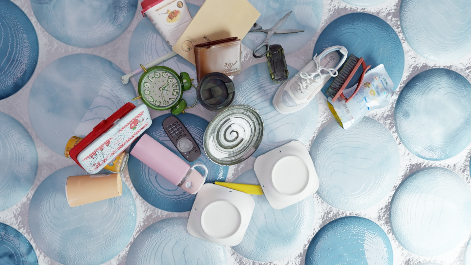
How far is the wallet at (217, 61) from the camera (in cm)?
86.3
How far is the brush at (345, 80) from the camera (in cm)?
90.9
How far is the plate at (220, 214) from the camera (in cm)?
90.8
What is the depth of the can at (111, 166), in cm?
86.1
